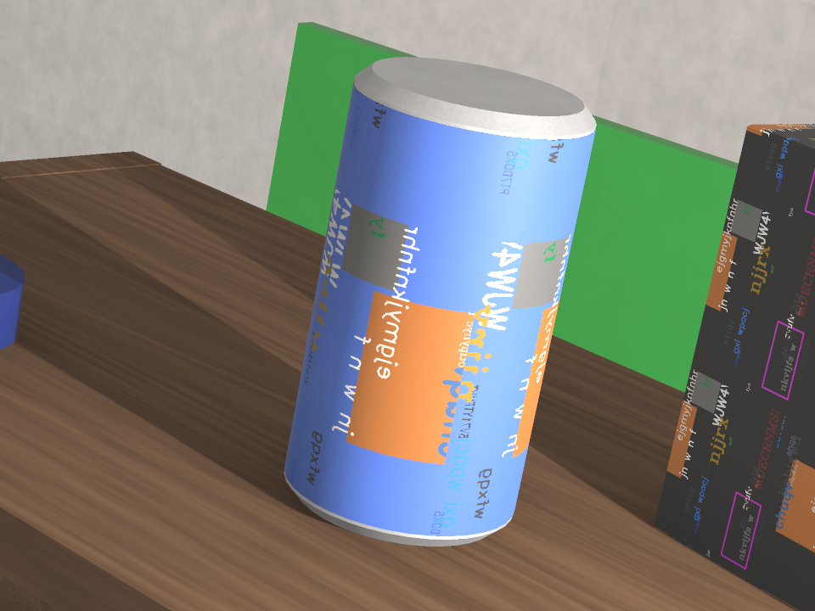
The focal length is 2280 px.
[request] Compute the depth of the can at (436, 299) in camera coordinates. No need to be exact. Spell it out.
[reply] Fifty-nine centimetres.
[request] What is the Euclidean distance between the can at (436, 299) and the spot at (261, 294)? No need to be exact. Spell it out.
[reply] Twenty-two centimetres.
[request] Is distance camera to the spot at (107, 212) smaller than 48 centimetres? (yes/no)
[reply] No.
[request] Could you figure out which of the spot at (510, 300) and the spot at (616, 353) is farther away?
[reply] The spot at (616, 353).
